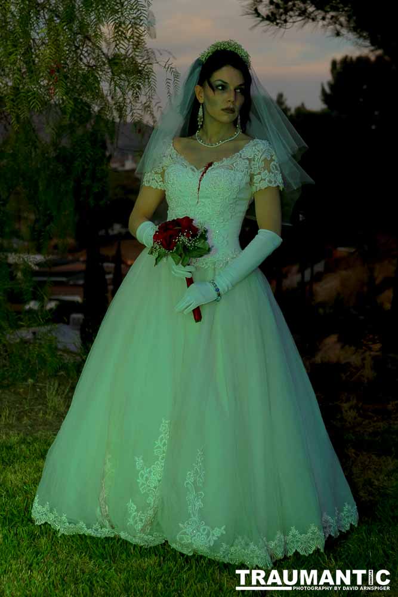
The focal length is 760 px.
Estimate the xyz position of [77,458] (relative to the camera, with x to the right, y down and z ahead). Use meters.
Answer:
(-0.54, 0.71, 3.40)

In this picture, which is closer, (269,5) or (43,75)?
(43,75)

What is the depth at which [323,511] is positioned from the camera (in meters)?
3.43

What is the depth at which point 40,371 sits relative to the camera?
6.77 m

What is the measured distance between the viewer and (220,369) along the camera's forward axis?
3227 mm

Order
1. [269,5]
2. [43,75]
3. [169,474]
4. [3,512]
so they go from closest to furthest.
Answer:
[169,474]
[3,512]
[43,75]
[269,5]

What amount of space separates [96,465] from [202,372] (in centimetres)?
67

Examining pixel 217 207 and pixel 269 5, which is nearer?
pixel 217 207

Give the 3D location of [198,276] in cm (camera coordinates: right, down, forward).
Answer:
(0, -10, 338)

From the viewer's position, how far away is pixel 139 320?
3.41 meters

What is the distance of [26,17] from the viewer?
475 centimetres

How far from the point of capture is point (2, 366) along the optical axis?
676 cm

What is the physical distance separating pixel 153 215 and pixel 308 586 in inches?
73.1

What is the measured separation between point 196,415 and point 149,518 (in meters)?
0.50

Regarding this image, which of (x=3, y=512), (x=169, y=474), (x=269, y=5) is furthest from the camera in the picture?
(x=269, y=5)

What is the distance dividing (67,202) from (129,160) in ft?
4.89

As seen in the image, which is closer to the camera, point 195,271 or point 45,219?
point 195,271

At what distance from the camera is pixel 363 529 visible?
141 inches

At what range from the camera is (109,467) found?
3.35 metres

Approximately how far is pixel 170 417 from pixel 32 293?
3808mm

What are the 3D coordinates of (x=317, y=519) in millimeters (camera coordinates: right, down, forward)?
(499, 935, 3230)

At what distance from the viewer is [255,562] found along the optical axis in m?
3.06

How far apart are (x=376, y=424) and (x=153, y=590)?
122 inches
